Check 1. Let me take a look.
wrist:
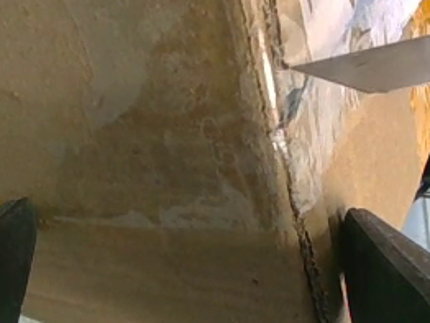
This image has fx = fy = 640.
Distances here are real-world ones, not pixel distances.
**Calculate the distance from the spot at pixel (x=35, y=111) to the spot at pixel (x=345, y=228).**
Roughly 72 mm.

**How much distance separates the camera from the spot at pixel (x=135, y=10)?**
Looks like 115 mm.

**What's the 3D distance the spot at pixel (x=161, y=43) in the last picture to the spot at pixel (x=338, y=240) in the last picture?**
It comes to 59 mm.

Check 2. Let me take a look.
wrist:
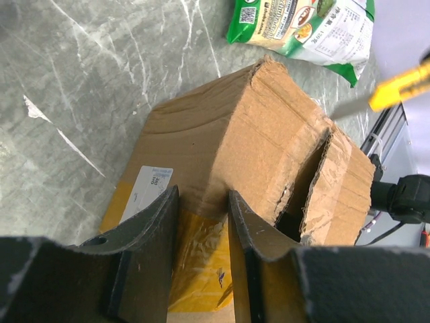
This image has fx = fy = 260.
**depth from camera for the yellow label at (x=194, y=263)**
It's 134 mm away.

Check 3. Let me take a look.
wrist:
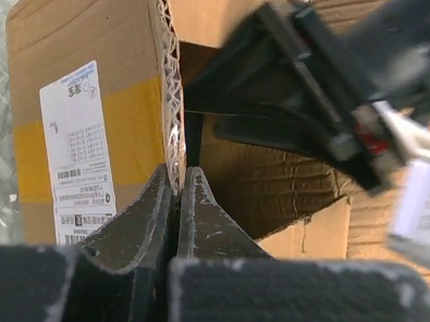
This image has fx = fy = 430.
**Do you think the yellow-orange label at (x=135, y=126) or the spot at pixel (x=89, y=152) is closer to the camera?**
The yellow-orange label at (x=135, y=126), I think.

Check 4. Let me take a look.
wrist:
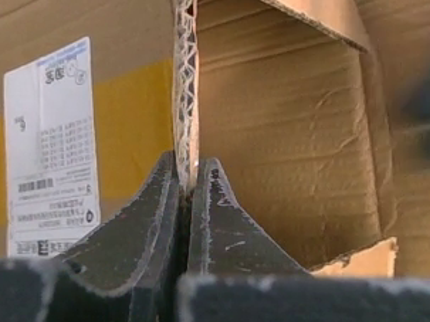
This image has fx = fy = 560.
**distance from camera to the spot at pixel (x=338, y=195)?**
I'd estimate 329 mm.

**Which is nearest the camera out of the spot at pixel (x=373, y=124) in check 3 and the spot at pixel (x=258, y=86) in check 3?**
The closer one is the spot at pixel (x=373, y=124) in check 3.

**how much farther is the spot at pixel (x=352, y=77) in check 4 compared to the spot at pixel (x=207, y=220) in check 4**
My estimate is 224 mm.

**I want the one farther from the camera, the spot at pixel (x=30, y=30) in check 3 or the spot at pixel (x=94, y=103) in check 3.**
The spot at pixel (x=30, y=30) in check 3 lies farther out.

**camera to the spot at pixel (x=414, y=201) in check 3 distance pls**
183 mm or so.

